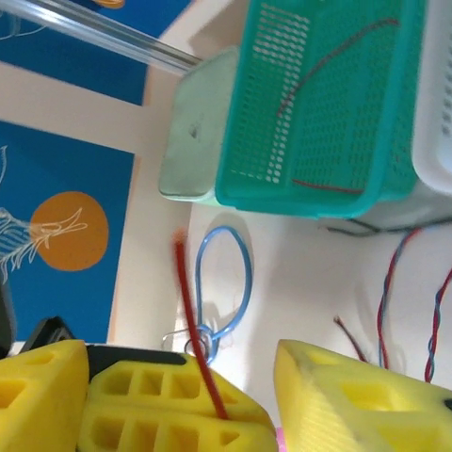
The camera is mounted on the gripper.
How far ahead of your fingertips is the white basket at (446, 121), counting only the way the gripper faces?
8.8 inches
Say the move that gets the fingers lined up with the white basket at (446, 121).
8.1 inches to the right, then 0.7 inches up
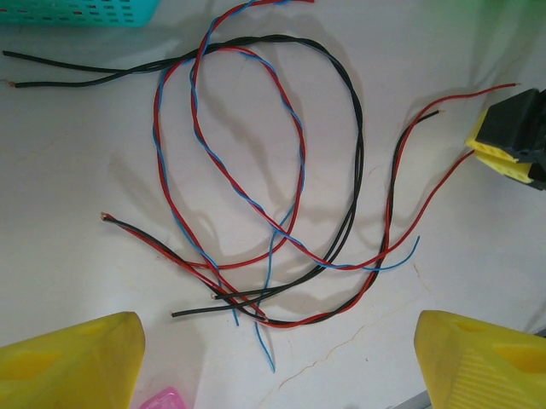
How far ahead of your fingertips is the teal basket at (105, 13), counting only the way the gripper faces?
7.5 inches
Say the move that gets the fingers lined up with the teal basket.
4.6 inches to the left, then 3.6 inches up
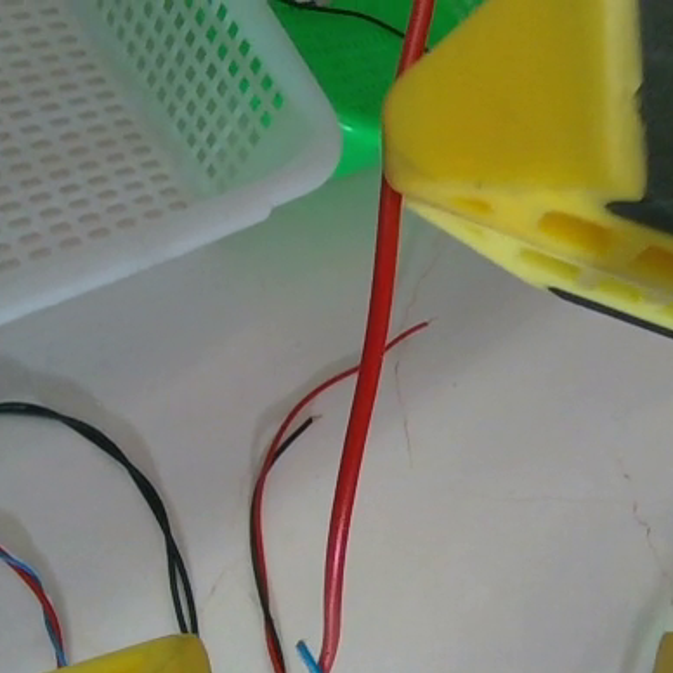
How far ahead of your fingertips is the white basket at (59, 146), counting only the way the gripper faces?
12.7 inches
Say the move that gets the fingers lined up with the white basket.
7.9 inches to the left, then 1.8 inches up
